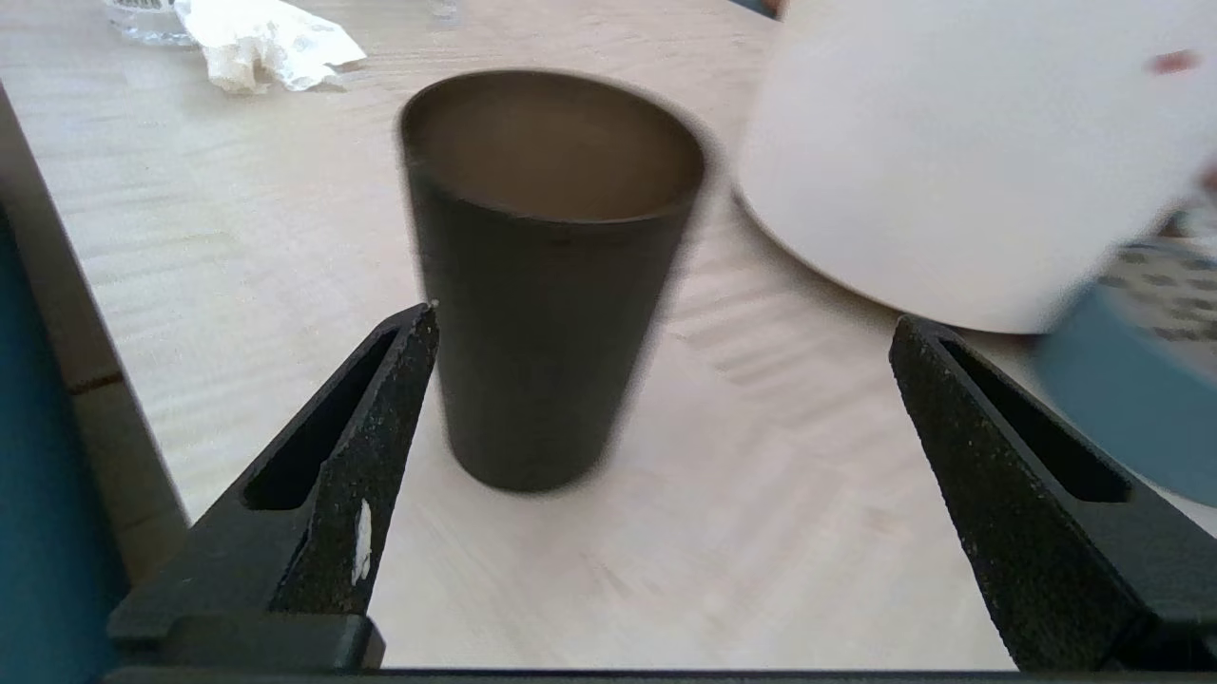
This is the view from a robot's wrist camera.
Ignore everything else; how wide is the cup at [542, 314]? Approx. 70 mm.
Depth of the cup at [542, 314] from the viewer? Approx. 153 mm.
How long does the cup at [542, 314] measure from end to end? Approx. 125 mm.
